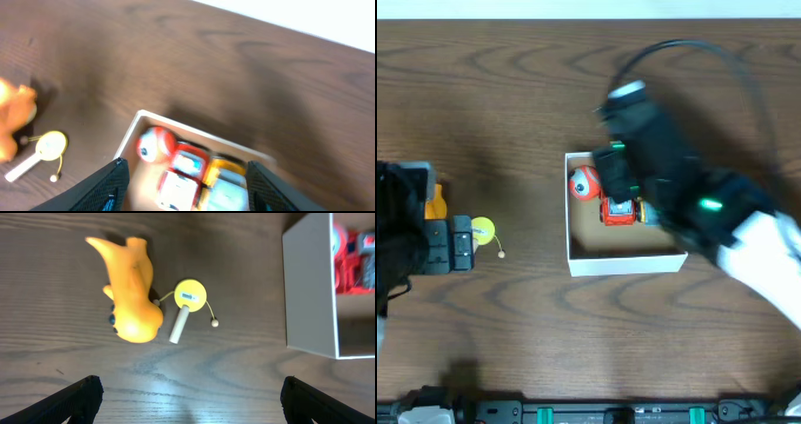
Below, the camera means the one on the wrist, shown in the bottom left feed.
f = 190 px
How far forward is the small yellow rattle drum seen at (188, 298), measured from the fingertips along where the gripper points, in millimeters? ~208 millimeters
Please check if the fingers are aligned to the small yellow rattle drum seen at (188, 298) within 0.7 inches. no
